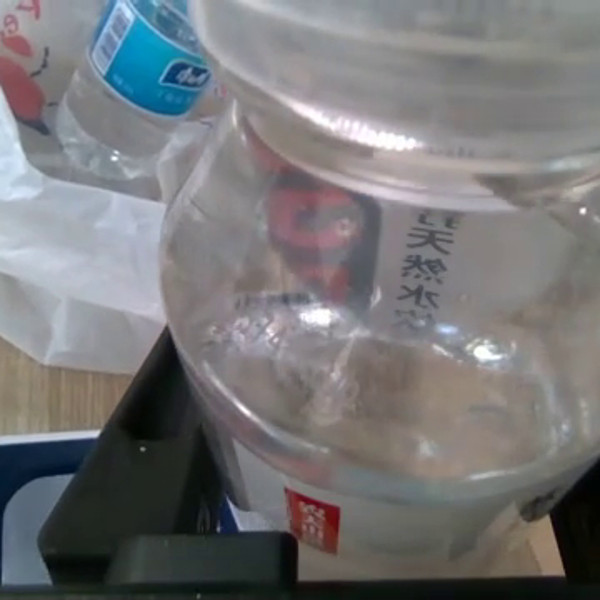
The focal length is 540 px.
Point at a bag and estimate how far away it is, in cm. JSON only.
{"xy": [29, 244], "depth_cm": 19.5}
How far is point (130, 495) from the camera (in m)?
0.071
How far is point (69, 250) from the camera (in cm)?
19.5
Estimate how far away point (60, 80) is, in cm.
31.4
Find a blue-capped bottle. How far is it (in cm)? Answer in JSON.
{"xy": [140, 80], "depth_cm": 26.6}
